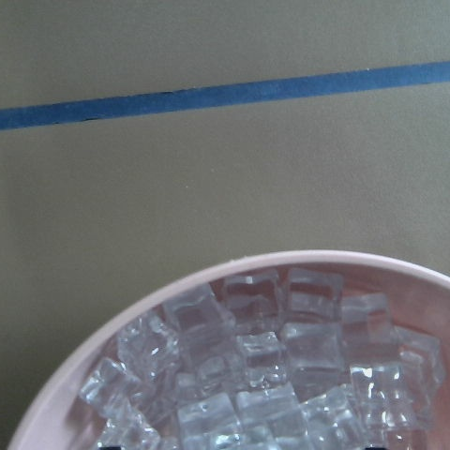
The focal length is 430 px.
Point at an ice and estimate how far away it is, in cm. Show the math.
Location: (262, 351)
Edge pixels: (259, 335), (266, 386)
Apparent size = √((266 − 259)² + (386 − 335)²) = 51 px
Physical size ≈ 2.2 cm
Distance from the camera = focal length × physical size ÷ apparent size = 430 × 2.2 ÷ 51 = 18.5 cm
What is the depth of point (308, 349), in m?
0.179
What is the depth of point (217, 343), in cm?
17.5
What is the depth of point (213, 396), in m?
0.178
